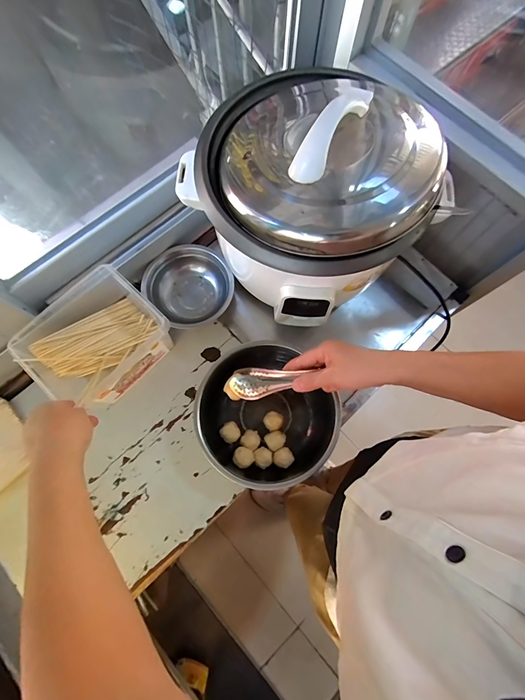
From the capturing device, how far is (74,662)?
0.200 meters

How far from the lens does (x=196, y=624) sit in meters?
1.149

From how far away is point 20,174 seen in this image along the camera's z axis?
150.0cm

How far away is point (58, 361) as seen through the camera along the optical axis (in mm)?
548

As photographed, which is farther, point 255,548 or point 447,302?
point 255,548

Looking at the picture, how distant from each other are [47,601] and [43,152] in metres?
1.831

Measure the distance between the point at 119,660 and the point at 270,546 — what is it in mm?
1205

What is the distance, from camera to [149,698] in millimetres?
205

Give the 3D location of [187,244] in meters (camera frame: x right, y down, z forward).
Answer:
(-0.142, -0.198, 0.620)

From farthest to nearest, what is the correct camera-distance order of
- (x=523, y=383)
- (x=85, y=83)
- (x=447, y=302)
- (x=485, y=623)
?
1. (x=85, y=83)
2. (x=447, y=302)
3. (x=523, y=383)
4. (x=485, y=623)

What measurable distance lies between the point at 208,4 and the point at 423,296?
83.7 cm

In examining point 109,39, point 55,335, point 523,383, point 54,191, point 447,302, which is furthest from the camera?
point 54,191

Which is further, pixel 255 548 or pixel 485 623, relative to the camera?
pixel 255 548

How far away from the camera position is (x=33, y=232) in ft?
5.768

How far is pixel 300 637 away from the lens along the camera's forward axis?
46.37 inches

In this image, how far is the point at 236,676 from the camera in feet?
3.628

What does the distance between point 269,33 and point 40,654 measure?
38.80 inches

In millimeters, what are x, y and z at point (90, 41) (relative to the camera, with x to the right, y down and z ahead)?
(-606, -1083, 1159)

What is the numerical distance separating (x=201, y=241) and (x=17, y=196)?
1497 mm

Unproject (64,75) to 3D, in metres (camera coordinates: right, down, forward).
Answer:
(-0.749, -1.040, 1.250)

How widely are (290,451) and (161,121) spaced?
1.409m

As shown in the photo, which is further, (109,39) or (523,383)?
(109,39)

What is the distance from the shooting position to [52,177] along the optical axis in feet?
5.156
